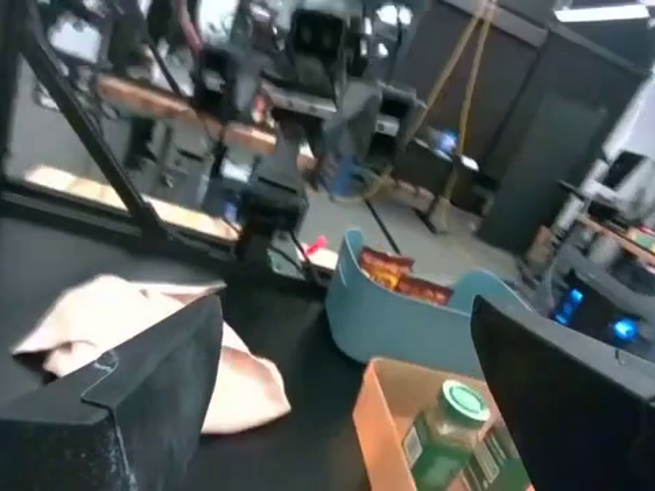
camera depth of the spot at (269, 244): 26.1 in
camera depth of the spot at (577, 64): 178.9 in
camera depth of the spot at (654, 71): 176.9 in
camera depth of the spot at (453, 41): 173.0 in
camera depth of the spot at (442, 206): 192.5 in
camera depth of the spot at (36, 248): 20.7 in
